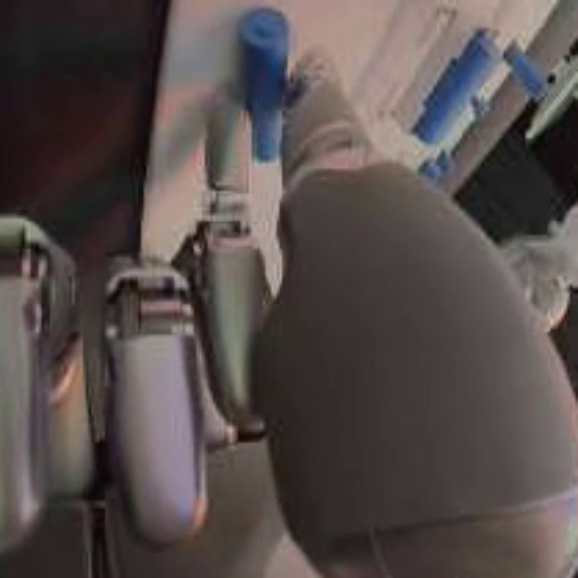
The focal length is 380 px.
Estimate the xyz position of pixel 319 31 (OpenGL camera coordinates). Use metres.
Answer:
(0.011, 0.074, -0.120)

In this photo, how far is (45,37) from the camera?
0.223ft

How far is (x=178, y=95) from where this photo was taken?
0.104m

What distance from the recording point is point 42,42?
0.225 feet

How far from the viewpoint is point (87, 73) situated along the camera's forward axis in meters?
0.083

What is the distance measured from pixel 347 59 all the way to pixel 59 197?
12.1 centimetres

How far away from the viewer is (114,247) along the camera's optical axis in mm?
148

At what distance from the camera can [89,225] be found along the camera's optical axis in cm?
12.8

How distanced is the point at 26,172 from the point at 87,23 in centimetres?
4.3

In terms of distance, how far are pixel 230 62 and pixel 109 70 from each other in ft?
0.128

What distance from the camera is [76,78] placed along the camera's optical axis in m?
0.082

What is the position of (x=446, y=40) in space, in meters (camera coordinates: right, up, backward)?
(0.077, 0.094, -0.152)

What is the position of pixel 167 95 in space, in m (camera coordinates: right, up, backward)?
(-0.037, 0.046, -0.101)

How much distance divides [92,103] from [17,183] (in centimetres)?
3.1

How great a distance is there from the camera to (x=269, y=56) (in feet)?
0.317

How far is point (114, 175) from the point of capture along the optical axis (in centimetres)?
11.8

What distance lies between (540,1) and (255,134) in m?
0.295

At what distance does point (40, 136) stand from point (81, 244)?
0.051m
